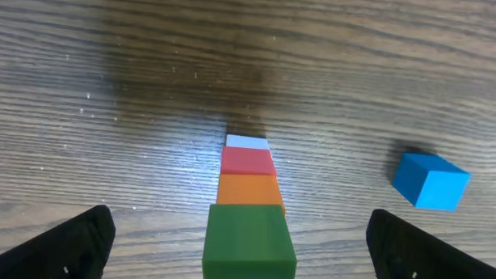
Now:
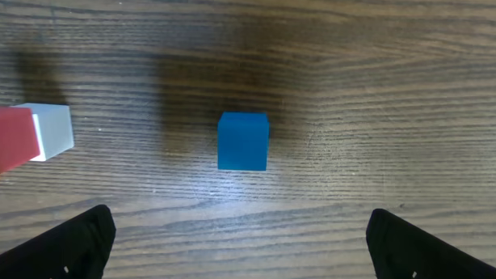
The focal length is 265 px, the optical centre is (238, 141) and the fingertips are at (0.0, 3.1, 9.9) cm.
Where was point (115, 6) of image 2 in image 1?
[338, 56]
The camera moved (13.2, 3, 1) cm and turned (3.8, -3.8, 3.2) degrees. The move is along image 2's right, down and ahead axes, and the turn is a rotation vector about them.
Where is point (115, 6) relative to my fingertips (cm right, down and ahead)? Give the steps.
Same point in image 1: (338, 56)
Lens distortion: small
Without the rotation = (338, 56) rotated by (-3.8, 3.8, -3.2) degrees = (352, 67)
Parallax in x = 352 - 115 = 237 px
Pixels from centre = 352 - 238 = 114 px
Depth = (focal length * move right - pixels from centre * move ahead) / parallax = (265 * 13.2 - 114 * 1) / 237 = (3498 - 114) / 237 = 3384 / 237 = 14.3 cm
Right of the camera = (x - centre x) * depth / focal length = (115 - 238) * 14.3 / 265 = -6.6 cm
Down from the camera = (y - centre y) * depth / focal length = (6 - 141) * 14.3 / 265 = -7.3 cm
Offset = (right, down, depth) - fingertips = (-6.6, -7.3, 14.3) - (0.0, 3.1, 9.9) = (-6.6, -10.4, 4.4) cm
Between the fingers? no
